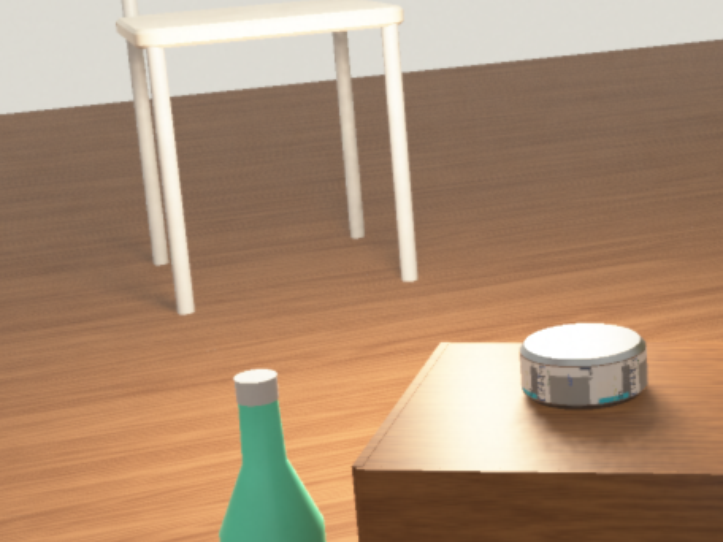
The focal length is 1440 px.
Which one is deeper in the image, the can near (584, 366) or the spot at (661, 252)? the spot at (661, 252)
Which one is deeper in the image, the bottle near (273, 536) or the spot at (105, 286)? the spot at (105, 286)
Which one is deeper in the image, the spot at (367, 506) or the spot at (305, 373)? the spot at (305, 373)
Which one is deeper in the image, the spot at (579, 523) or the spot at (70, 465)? the spot at (70, 465)
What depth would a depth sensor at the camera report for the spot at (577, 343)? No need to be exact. ~954mm
